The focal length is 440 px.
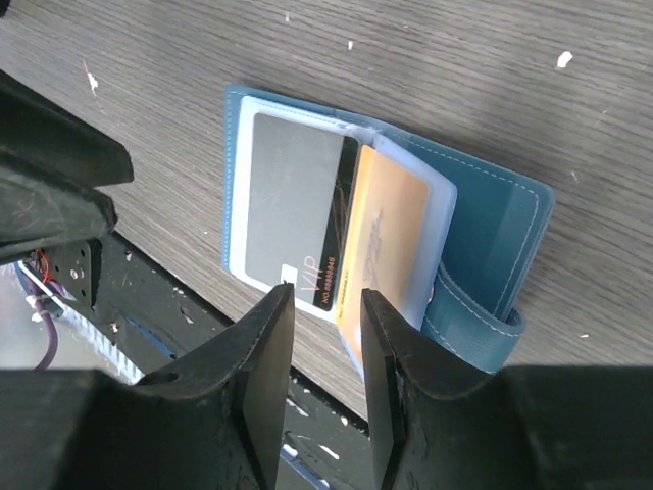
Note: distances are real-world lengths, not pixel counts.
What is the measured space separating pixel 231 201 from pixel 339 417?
13.3 cm

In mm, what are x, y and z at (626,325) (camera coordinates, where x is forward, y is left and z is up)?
(151, -105, -28)

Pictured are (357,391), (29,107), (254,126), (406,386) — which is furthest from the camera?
(357,391)

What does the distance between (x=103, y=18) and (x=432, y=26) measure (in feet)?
0.688

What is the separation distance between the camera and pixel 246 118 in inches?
7.97

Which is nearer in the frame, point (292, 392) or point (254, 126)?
point (254, 126)

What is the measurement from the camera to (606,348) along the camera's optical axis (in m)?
0.157

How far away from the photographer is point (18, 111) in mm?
134

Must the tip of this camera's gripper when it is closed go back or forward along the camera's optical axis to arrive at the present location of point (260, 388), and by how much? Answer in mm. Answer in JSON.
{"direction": "back", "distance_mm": 62}

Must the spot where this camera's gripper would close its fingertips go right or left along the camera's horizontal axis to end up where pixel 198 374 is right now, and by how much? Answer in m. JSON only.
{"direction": "left", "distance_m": 0.021}

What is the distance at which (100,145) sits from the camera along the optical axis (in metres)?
0.148

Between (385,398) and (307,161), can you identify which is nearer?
(385,398)

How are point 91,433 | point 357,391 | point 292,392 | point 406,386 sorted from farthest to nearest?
point 292,392 > point 357,391 > point 406,386 > point 91,433

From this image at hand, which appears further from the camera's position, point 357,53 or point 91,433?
point 357,53

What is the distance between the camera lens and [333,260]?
0.657 ft

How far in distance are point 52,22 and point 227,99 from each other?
0.172 m

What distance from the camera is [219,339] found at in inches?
3.81

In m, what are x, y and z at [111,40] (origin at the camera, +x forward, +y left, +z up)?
(0.267, 0.130, 0.124)

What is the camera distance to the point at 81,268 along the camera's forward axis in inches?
13.89

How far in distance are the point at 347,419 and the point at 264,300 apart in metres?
0.145

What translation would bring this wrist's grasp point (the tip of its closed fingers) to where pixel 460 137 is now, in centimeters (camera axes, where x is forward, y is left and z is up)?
(1.6, -5.2, 5.8)

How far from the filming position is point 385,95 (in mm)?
178

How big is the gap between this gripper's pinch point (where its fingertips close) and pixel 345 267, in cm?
4.7

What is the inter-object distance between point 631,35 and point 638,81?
0.013 metres

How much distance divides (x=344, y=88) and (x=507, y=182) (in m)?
0.081

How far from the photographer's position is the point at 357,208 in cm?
18.1

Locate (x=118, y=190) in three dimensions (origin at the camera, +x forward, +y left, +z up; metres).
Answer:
(0.308, 0.145, 0.038)
